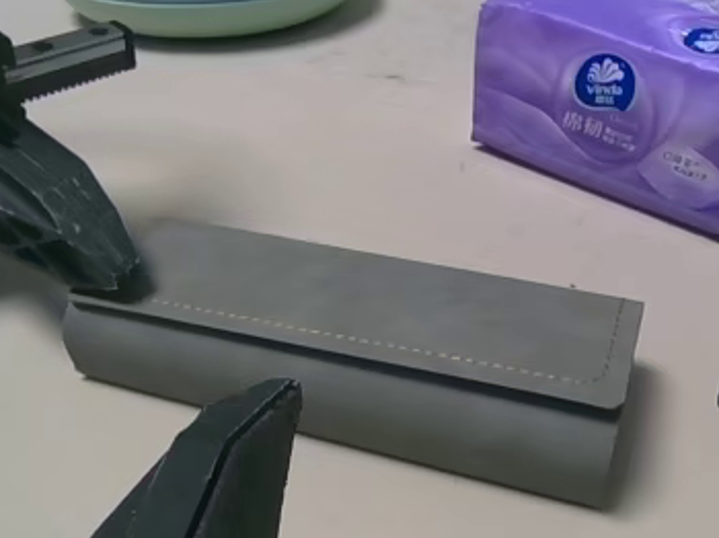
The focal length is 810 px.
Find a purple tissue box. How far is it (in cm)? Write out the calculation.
Location: (687, 113)
Edges: (640, 209), (672, 2)
Apparent size = sqrt((672 - 640)^2 + (209 - 2)^2) = 209 px
Real size: about 8.0 cm
Depth = focal length * real size / apparent size = 810 * 8.0 / 209 = 31.0 cm
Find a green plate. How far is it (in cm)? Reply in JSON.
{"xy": [179, 21], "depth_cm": 43.3}
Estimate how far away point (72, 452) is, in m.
0.214
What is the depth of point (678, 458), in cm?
21.7
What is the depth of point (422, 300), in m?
0.219
